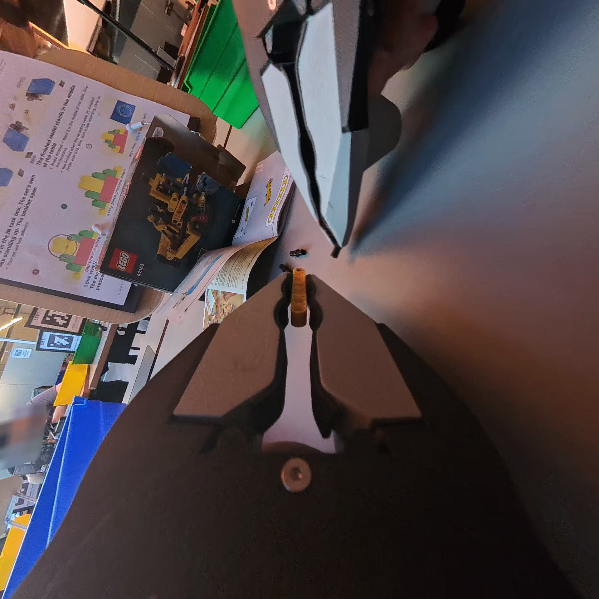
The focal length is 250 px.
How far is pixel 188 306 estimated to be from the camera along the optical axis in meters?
0.20

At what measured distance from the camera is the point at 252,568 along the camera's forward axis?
39 millimetres

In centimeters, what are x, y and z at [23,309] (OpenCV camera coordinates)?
(-493.1, 17.0, 448.5)

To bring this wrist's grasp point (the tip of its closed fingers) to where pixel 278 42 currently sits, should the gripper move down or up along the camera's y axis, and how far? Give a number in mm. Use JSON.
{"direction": "up", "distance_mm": 111}

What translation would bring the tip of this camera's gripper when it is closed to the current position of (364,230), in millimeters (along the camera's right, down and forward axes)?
(42, -30, 11)

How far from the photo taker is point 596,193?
86mm

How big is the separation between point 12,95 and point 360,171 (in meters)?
0.48

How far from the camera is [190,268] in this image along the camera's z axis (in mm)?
292

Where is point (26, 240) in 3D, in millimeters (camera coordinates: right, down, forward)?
(-325, -71, 299)

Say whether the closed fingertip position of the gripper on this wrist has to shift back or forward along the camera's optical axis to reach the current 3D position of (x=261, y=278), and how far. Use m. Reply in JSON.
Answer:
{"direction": "forward", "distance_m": 0.094}

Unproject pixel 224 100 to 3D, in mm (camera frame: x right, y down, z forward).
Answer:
(-120, -320, 405)

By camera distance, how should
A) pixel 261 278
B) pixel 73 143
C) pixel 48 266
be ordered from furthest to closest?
pixel 73 143, pixel 48 266, pixel 261 278

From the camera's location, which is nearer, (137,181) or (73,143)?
(137,181)

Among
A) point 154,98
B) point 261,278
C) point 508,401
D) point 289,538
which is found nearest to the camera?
point 289,538

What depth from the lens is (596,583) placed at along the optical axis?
0.218ft

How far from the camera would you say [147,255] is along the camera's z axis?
261mm

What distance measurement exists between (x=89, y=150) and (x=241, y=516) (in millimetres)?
450

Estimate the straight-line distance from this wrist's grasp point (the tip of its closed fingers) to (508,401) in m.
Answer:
0.11

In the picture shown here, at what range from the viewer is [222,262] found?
0.21m

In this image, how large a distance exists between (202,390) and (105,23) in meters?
7.75

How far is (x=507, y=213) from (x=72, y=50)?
543 millimetres

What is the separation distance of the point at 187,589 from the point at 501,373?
0.353ft

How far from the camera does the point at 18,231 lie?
0.30m

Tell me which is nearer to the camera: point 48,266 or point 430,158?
point 430,158

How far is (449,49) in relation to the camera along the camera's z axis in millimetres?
150

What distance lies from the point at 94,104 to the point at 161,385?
1.480 feet

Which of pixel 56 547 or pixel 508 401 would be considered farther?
pixel 508 401
